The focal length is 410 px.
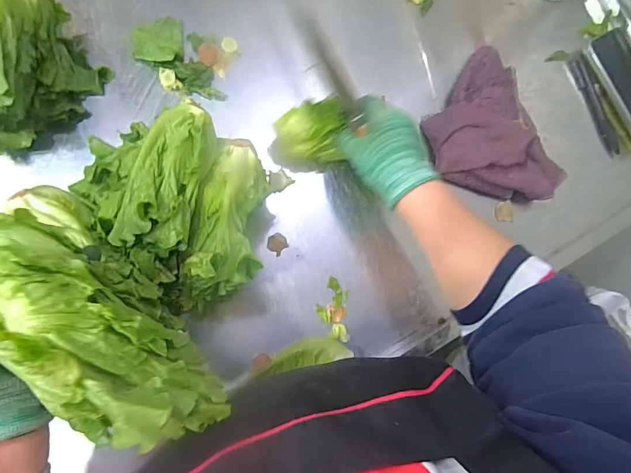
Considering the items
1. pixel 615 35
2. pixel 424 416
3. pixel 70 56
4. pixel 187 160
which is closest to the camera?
pixel 424 416

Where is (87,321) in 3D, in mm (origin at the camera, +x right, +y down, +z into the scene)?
(-144, 54, 249)

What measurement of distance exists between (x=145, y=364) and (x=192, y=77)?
35.9 centimetres

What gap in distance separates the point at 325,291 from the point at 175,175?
21.4 cm

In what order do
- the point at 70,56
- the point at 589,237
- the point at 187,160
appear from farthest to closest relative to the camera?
1. the point at 589,237
2. the point at 70,56
3. the point at 187,160

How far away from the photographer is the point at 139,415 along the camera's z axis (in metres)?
0.22

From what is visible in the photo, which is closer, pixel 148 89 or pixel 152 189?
pixel 152 189

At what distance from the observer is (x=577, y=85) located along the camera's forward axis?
23.20 inches

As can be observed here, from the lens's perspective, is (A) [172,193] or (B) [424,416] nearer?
(B) [424,416]

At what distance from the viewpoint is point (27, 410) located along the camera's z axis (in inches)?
10.57

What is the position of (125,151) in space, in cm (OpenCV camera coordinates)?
(-20.0, -8.8, 43.1)

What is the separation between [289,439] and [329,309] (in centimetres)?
24.1

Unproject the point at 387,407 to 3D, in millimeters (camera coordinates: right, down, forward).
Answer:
(45, 110, 255)

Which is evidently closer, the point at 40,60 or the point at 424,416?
the point at 424,416

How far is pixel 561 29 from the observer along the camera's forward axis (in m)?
0.63

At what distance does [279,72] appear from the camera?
0.66m

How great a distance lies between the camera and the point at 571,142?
1.893 ft

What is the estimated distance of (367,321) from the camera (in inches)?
19.67

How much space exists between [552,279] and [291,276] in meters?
0.27

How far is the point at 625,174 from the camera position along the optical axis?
1.930 feet

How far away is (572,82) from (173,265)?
57.3 centimetres

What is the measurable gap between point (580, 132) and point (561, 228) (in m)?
0.14

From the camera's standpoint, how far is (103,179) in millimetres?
432
